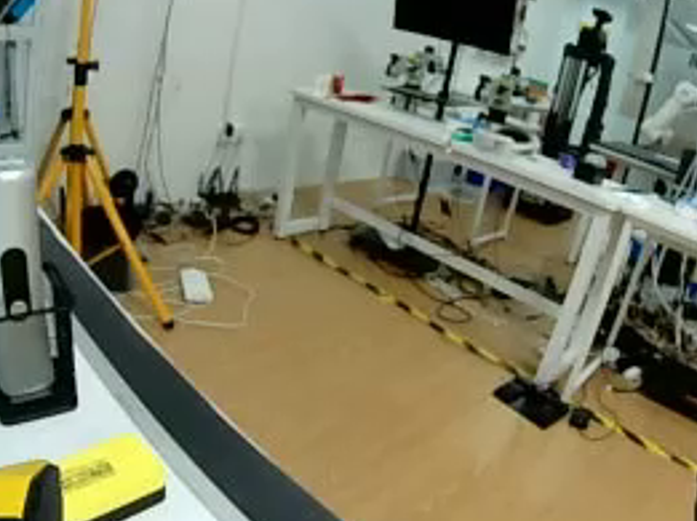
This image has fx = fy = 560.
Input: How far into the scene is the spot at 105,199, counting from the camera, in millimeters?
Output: 1830 millimeters
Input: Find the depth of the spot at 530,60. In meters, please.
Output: 5.102 meters
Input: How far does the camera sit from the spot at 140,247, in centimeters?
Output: 244.6 centimeters
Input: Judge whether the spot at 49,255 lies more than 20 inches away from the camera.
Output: yes
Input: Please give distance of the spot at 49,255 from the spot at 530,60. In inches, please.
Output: 210.1 inches
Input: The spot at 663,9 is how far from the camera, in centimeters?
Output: 464.5 centimeters
